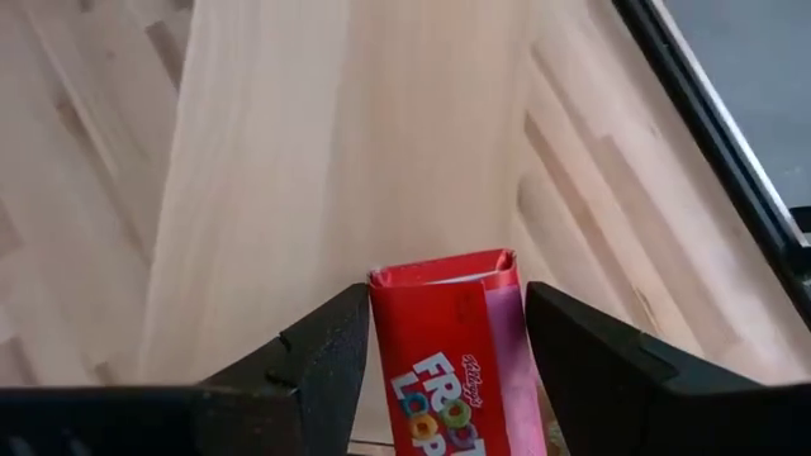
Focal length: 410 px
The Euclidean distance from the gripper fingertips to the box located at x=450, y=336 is 1.2 cm.
